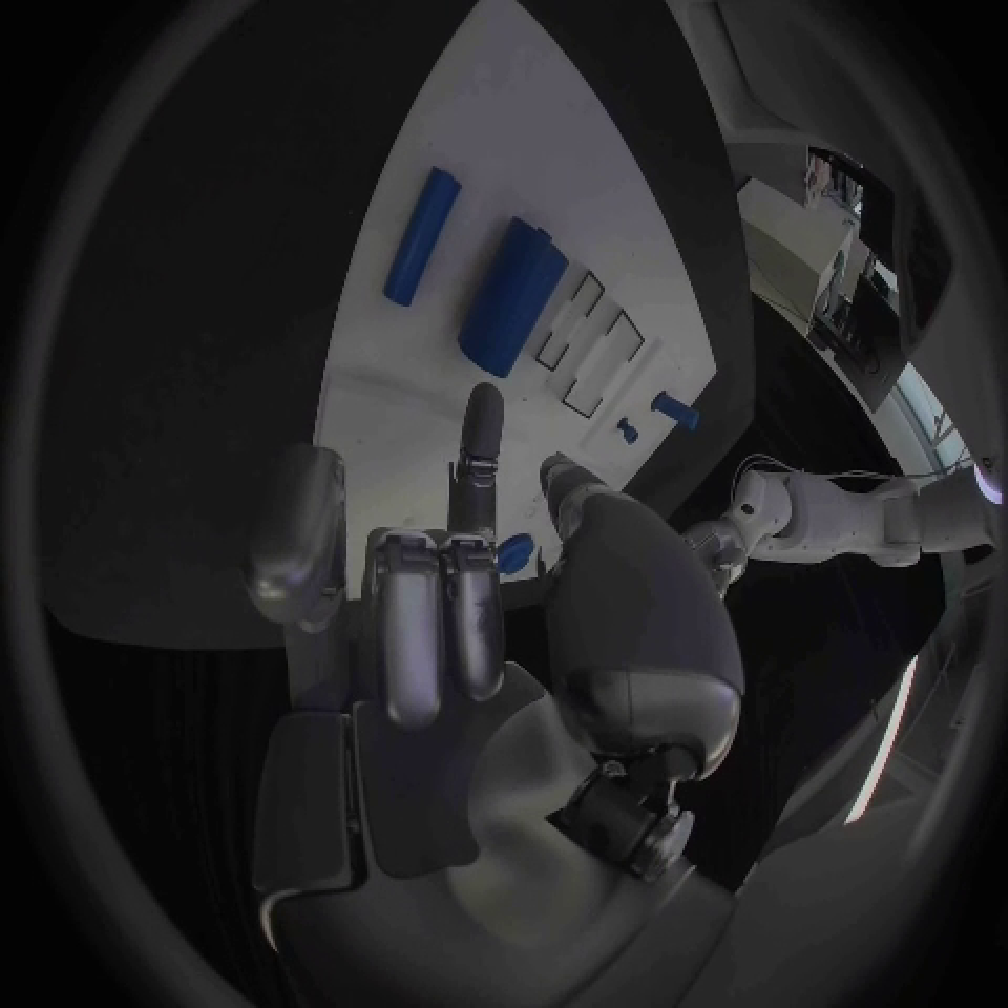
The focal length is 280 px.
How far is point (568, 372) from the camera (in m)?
0.180
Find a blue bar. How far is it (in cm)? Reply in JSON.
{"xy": [526, 267], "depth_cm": 10.9}
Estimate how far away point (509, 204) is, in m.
0.108
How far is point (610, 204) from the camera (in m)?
0.122
